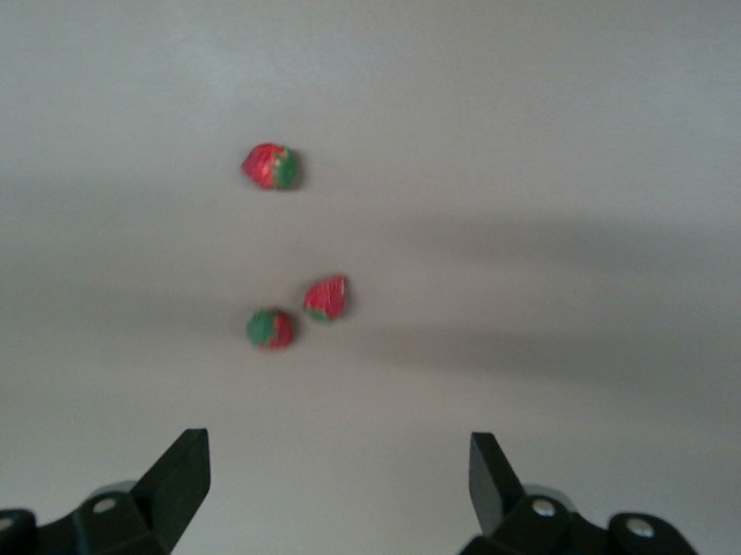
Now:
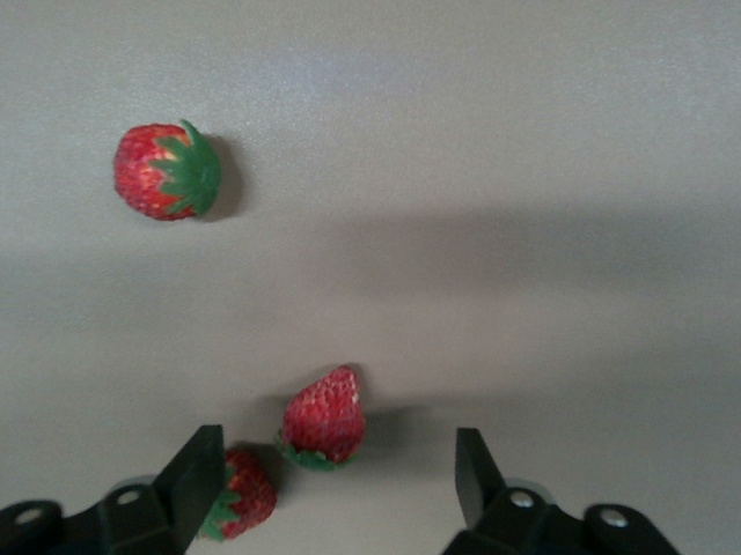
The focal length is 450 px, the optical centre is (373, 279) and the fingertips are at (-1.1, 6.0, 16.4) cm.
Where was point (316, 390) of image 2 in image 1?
[324, 285]
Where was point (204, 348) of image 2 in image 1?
[269, 255]
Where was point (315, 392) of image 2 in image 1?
[323, 286]
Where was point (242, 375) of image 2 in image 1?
[286, 271]
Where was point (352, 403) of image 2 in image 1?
[340, 294]
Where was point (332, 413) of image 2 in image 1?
[331, 296]
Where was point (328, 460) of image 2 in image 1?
[326, 317]
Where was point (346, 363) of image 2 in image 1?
[341, 274]
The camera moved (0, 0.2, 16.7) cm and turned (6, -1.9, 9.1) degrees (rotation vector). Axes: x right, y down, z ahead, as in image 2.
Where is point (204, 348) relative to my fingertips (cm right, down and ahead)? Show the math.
In image 1: (269, 255)
Lens distortion: small
With the camera's turn undone = (269, 255) rotated by (-6, 1.9, -9.1) degrees = (286, 317)
Parallax in x = 286 - 204 = 82 px
Pixels from centre = 286 - 373 = -87 px
Depth = (focal length * move right - pixels from centre * move ahead) / parallax = (450 * 0 - (-87) * 16.7) / 82 = (0 - (-1452.9)) / 82 = 1452.9 / 82 = 17.7 cm
Right of the camera = (x - centre x) * depth / focal length = (204 - 373) * 17.7 / 450 = -6.6 cm
Down from the camera = (y - centre y) * depth / focal length = (348 - 279) * 17.7 / 450 = 2.7 cm
From the fingertips = (right, down, depth) - fingertips = (-6.6, 2.7, 17.7) - (-1.1, 6.0, 16.4) = (-5.5, -3.3, 1.3) cm
If I closed now, would that point be between the fingertips? no
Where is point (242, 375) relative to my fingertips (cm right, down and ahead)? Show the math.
In image 1: (286, 271)
Lens distortion: small
With the camera's turn undone = (286, 271) rotated by (-6, 1.9, -9.1) degrees = (304, 331)
Parallax in x = 304 - 242 = 62 px
Pixels from centre = 304 - 373 = -69 px
Depth = (focal length * move right - pixels from centre * move ahead) / parallax = (450 * 0 - (-69) * 16.7) / 62 = (0 - (-1152.3)) / 62 = 1152.3 / 62 = 18.6 cm
Right of the camera = (x - centre x) * depth / focal length = (242 - 373) * 18.6 / 450 = -5.4 cm
Down from the camera = (y - centre y) * depth / focal length = (375 - 279) * 18.6 / 450 = 4.0 cm
From the fingertips = (right, down, depth) - fingertips = (-5.4, 4.0, 18.6) - (-1.1, 6.0, 16.4) = (-4.3, -2.0, 2.2) cm
If I closed now, would that point be between the fingertips? no
